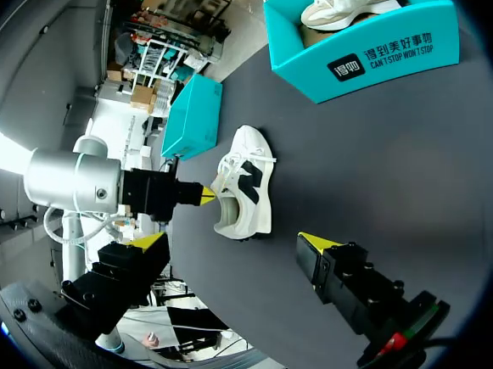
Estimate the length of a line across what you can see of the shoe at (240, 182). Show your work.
Physical span ≈ 12.4 cm
Edge pixels: (214, 180), (267, 184)
Apparent span = √((267 - 214)² + (184 - 180)²) = 53 px
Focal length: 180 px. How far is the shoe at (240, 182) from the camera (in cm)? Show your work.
Distance = focal length · physical span / apparent span = 180 · 12.4 / 53 = 42.1 cm
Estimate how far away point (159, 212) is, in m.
0.288
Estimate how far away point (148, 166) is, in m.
2.074
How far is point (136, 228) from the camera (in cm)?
389.9
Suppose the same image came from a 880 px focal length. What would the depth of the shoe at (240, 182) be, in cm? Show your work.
Distance = focal length · physical span / apparent span = 880 · 12.4 / 53 = 205.9 cm
